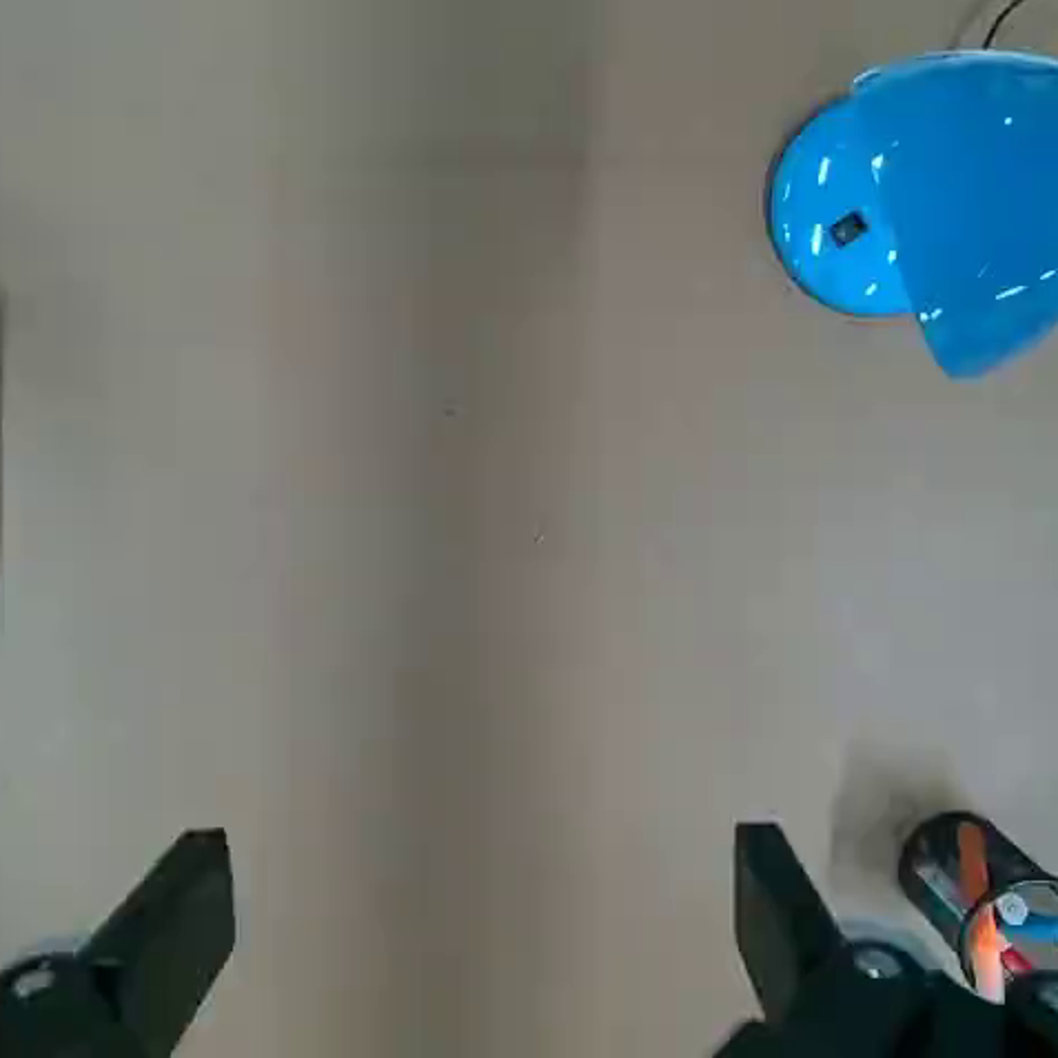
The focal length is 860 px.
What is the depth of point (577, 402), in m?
0.57
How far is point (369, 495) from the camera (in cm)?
57.2
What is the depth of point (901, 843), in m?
0.61
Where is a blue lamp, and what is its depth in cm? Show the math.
Location: (961, 194)
Edges: (994, 52), (1046, 328)
Size in the image = √((1046 − 994)² + (328 − 52)²) = 281 px
True size ≈ 8.4 cm
Depth = focal length × true size / size in the image = 860 × 8.4 / 281 = 25.7 cm
